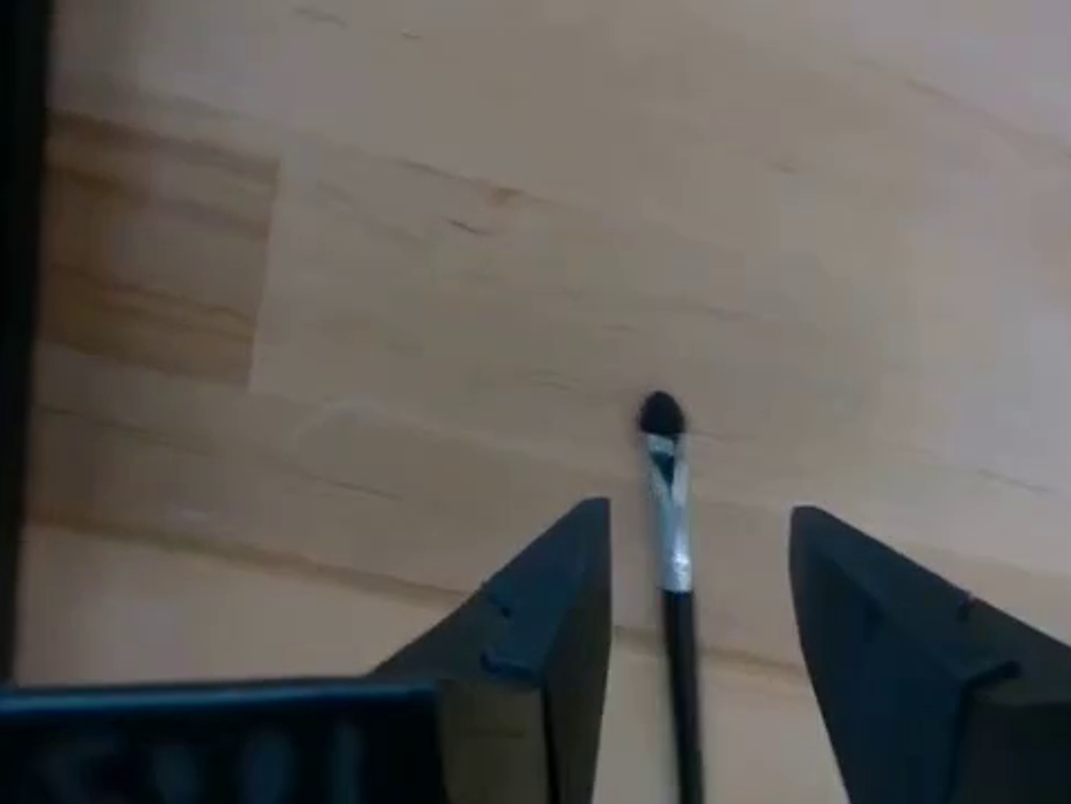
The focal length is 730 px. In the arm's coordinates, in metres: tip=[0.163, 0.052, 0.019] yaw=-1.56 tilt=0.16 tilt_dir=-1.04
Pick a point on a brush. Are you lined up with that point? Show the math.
Brush: pixel (661, 416)
Where the gripper would land: (682, 481)
Offset right in the picture: about -0.004 m
Offset up in the picture: about 0.013 m
Picture right, in the arm's axes = (cos(yaw), sin(yaw)) = (cos(-1.56), sin(-1.56)) = (0.011, -1.000)
Picture up, in the arm's axes = (-sin(yaw), cos(yaw)) = (1.000, 0.011)
Move = offset right * picture right + offset up * picture up = -0.004 * (0.011, -1.000) + 0.013 * (1.000, 0.011) = (0.013, 0.004) m
New position = tip + move = (0.163, 0.052) + (0.013, 0.004) = (0.176, 0.056) m
Distance to move = sqrt(0.013^2 + 0.004^2) = 0.014 m
Lined up (within 0.02 m)? 0.014 < 0.02, so yes
